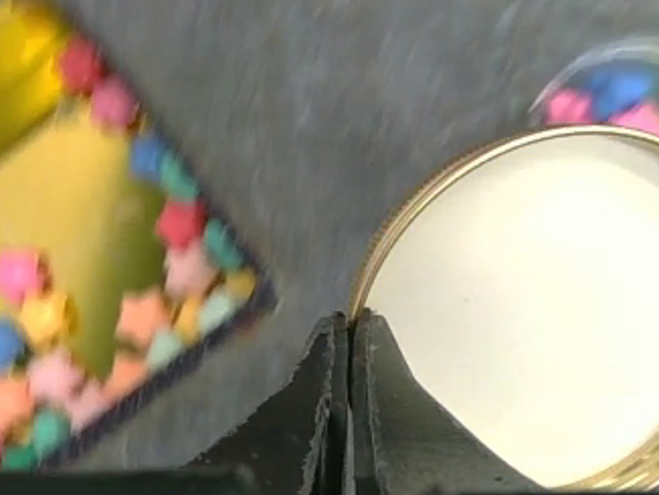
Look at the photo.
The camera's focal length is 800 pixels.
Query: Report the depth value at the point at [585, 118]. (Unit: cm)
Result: About 30.9 cm from the camera.
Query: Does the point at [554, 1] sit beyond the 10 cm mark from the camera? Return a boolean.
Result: true
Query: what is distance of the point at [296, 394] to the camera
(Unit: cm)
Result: Estimated at 10.3 cm.
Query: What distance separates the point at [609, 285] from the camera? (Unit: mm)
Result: It's about 154 mm away.
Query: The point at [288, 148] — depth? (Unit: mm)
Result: 363 mm from the camera.
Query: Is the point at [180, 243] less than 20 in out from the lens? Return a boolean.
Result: true
